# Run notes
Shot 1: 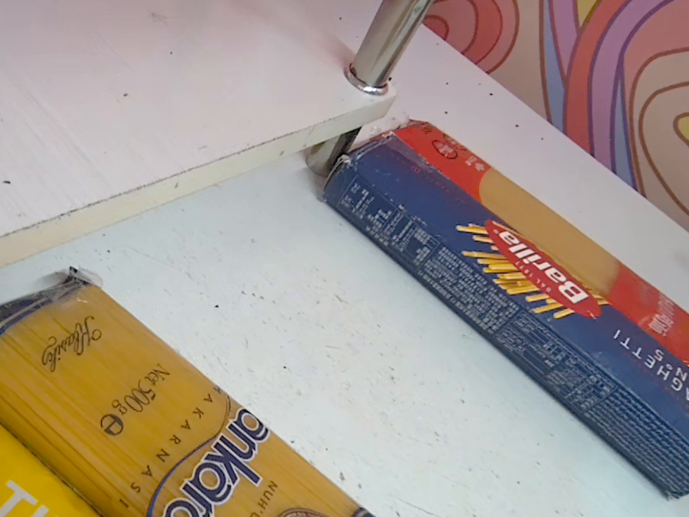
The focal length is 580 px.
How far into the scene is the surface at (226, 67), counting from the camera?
343 mm
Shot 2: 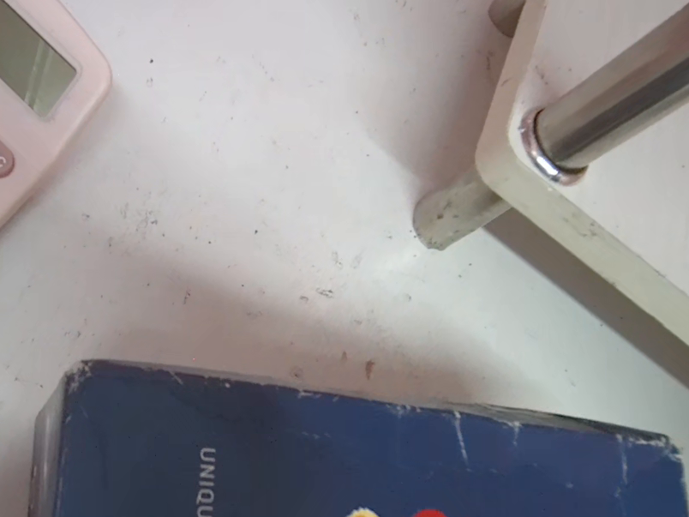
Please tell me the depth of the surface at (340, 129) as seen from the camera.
295 mm
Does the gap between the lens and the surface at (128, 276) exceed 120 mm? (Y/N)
Y
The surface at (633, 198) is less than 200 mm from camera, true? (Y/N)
N
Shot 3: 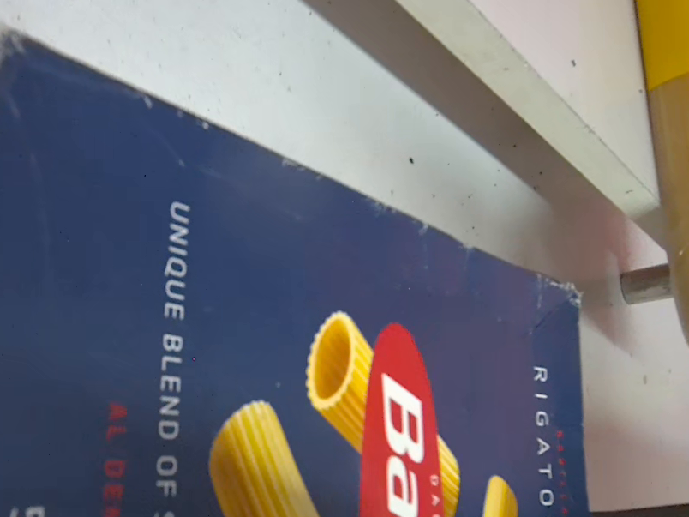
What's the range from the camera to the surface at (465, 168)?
351 mm
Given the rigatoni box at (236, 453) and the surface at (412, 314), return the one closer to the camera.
the rigatoni box at (236, 453)
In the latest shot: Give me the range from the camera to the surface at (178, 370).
87 mm
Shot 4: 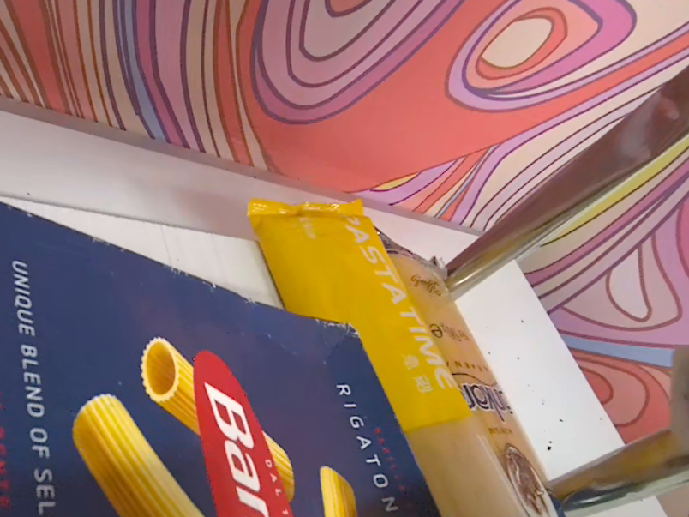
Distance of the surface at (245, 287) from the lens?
338 mm
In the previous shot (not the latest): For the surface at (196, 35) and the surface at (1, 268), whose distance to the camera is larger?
the surface at (196, 35)
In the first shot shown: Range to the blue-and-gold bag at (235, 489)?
219 mm
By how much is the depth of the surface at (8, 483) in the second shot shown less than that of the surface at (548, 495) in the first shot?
188 mm
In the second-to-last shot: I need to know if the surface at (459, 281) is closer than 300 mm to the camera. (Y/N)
Y
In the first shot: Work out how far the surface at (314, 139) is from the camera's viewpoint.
356 mm
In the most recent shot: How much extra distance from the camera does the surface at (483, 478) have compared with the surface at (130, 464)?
189 mm
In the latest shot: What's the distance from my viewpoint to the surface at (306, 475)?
177 mm
